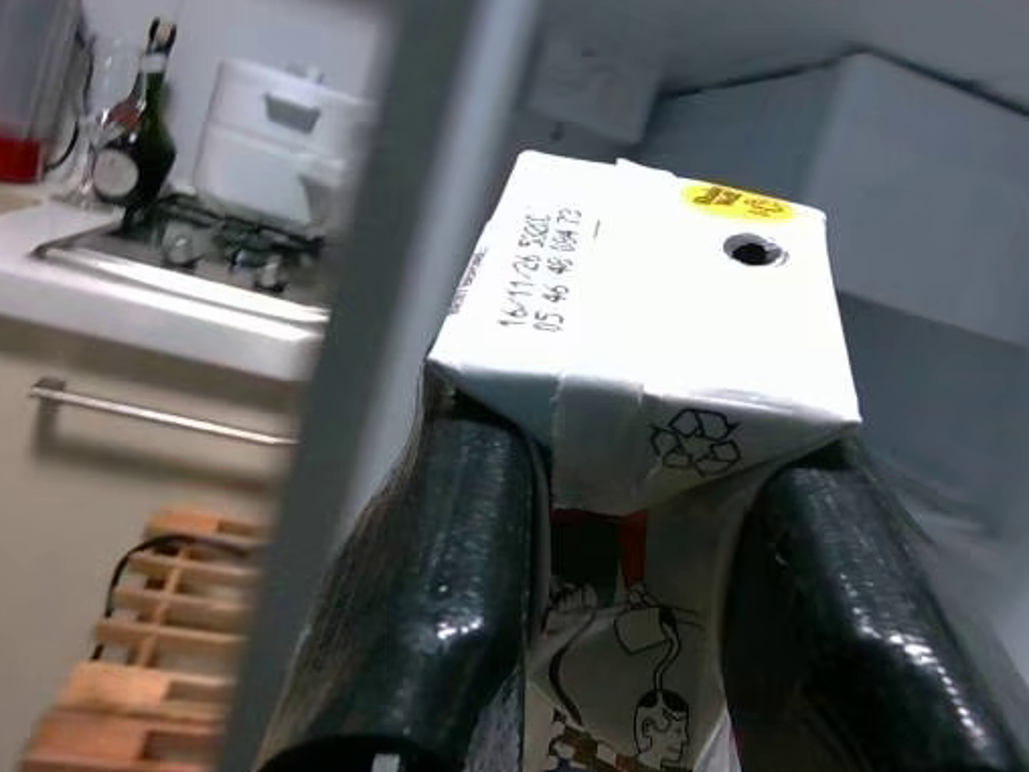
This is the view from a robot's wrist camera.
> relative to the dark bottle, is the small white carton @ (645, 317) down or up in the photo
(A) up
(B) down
B
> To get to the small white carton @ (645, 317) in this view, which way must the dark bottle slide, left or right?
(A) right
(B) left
A
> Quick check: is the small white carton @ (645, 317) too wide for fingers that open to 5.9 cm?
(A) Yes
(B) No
B
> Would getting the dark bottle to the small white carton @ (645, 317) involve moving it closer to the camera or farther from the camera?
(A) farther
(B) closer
B
